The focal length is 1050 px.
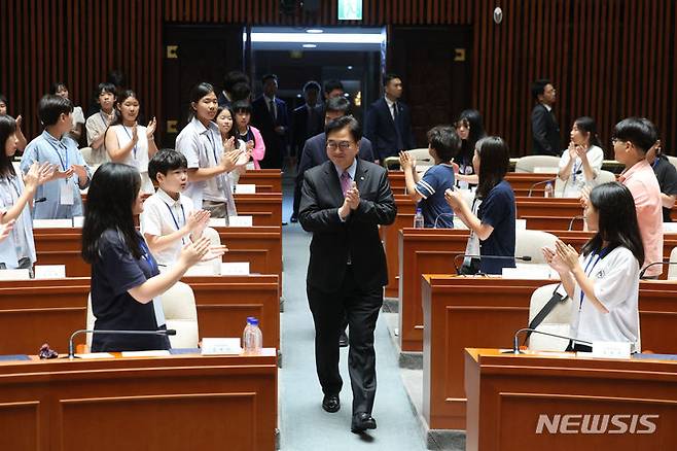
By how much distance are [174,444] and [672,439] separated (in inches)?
68.2

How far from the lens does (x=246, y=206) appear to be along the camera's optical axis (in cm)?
833

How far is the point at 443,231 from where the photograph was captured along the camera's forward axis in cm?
661

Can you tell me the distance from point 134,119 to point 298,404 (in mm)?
2857

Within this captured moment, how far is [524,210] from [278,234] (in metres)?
2.38

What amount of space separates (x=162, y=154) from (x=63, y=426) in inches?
82.4

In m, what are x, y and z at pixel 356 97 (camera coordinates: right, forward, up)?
(0.27, 15.80, 1.93)

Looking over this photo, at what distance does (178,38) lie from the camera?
41.7ft

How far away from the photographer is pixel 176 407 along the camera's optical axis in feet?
11.7

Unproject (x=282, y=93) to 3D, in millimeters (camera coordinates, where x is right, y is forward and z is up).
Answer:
(-856, 15992, 2019)

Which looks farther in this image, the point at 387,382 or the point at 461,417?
the point at 387,382

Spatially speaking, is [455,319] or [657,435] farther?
[455,319]

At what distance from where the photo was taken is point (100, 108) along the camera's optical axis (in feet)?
33.6

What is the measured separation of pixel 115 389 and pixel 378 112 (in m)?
7.65

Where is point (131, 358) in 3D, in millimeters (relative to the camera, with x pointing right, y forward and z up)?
(-703, 3551, -452)

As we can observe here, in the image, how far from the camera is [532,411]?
3.71 m

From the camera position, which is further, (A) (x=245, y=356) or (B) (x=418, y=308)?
(B) (x=418, y=308)

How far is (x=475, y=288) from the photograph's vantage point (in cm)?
512

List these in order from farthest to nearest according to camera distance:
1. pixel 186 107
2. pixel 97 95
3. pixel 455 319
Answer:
pixel 186 107 → pixel 97 95 → pixel 455 319

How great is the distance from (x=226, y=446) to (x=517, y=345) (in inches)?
42.8

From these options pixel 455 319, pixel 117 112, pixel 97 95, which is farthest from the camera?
pixel 97 95

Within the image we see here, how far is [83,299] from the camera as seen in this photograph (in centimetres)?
524

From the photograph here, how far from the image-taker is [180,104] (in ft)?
42.1
